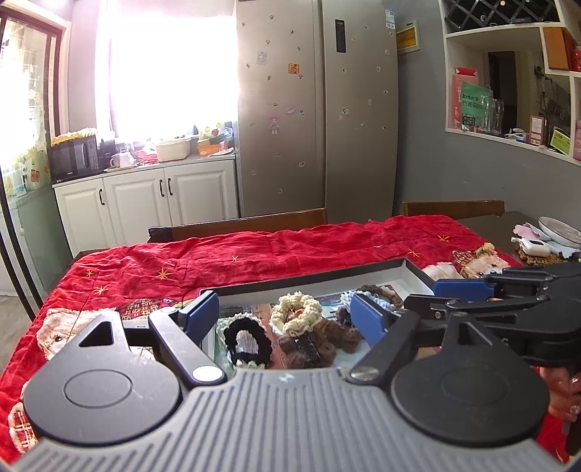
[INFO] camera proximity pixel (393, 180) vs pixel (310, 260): pixel (310, 260)
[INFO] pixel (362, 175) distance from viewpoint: 1.46 metres
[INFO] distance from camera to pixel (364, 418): 0.04 metres
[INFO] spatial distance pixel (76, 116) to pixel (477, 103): 2.64 metres
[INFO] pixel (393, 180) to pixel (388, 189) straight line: 0.06 metres
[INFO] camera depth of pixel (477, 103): 0.92 metres
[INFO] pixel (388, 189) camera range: 1.53 metres
